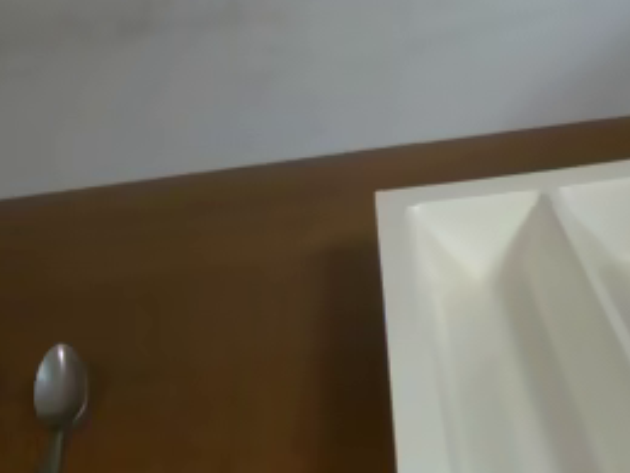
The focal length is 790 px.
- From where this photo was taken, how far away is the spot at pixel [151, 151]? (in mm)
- 638 millimetres
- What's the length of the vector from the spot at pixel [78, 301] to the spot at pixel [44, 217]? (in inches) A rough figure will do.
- 6 inches
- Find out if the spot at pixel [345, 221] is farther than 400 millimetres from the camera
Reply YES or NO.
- YES
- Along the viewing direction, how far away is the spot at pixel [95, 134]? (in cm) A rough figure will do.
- 63 centimetres
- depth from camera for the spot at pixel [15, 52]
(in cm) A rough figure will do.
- 60 centimetres
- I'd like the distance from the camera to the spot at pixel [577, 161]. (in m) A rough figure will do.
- 0.55 metres
